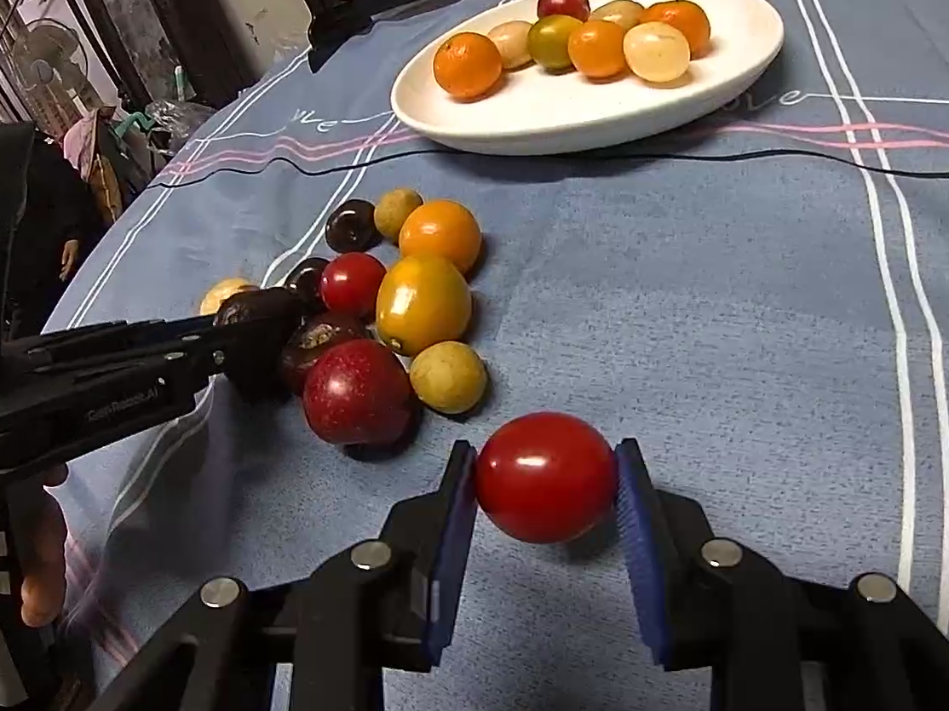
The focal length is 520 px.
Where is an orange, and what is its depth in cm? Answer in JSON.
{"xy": [444, 229], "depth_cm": 21.5}
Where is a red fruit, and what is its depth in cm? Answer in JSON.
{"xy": [548, 472], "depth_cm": 10.6}
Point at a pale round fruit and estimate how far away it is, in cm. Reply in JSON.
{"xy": [449, 375], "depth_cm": 17.3}
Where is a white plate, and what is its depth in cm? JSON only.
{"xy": [496, 129], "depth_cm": 23.4}
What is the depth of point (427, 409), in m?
0.19
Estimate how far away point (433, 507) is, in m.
0.09
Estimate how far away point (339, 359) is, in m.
0.17
